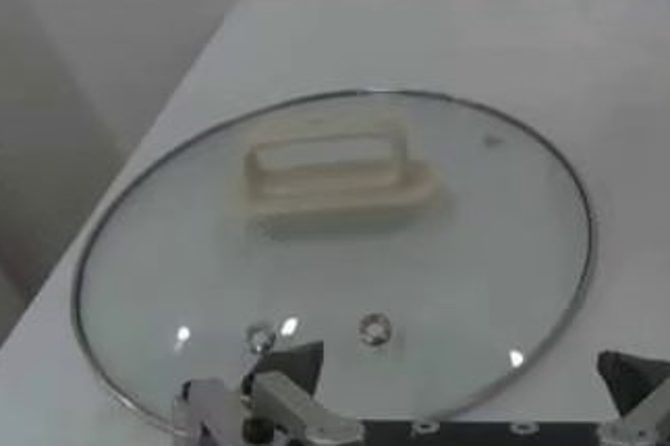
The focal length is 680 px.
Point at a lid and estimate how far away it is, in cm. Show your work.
Position in the image: (366, 223)
Edges: (80, 264), (594, 248)
Span in pixels = √((594 - 80)² + (264 - 248)²) = 514 px
Actual span ≈ 27.4 cm
Depth = focal length · actual span / span in pixels = 680 · 27.4 / 514 = 36.2 cm
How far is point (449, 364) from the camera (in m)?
0.301
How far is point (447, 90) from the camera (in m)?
0.491
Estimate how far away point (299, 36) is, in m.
0.579
